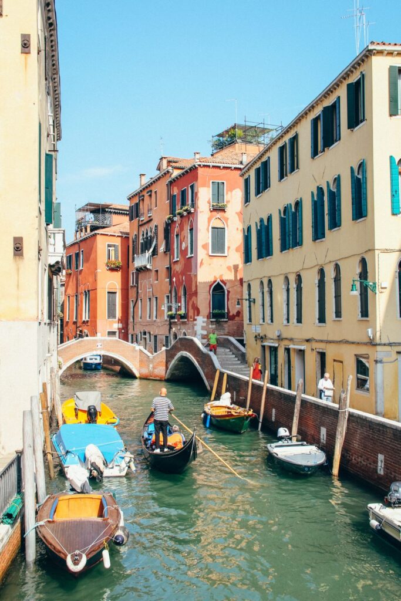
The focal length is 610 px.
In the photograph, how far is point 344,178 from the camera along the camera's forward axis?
41.5ft

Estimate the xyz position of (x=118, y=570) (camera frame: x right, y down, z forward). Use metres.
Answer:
(-0.95, 3.13, 7.11)

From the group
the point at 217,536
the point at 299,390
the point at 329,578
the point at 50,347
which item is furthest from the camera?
the point at 50,347

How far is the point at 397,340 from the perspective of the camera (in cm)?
1115

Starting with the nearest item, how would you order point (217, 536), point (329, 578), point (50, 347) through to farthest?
point (329, 578) < point (217, 536) < point (50, 347)

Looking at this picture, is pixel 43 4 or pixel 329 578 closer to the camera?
pixel 329 578

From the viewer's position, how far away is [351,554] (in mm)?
7344

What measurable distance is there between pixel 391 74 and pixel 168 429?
318 inches

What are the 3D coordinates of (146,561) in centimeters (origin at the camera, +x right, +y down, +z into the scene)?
(-65, 314, 734)

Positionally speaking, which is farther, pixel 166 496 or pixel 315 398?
pixel 315 398

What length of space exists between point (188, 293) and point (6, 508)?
19.2 metres

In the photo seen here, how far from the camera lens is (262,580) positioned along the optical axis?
683cm

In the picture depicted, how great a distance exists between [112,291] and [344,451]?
2605cm

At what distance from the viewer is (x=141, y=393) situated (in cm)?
2245

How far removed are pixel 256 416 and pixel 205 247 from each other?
1140 cm

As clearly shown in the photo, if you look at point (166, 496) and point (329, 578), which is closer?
point (329, 578)

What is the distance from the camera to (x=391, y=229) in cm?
1120

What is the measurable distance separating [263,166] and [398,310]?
8.37 meters

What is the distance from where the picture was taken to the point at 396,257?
11.2 metres

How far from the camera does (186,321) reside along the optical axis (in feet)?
85.5

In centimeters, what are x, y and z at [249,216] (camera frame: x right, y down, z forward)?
(159, -275, 1998)

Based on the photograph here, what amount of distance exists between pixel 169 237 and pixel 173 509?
20040mm

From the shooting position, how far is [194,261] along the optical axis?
83.7 feet
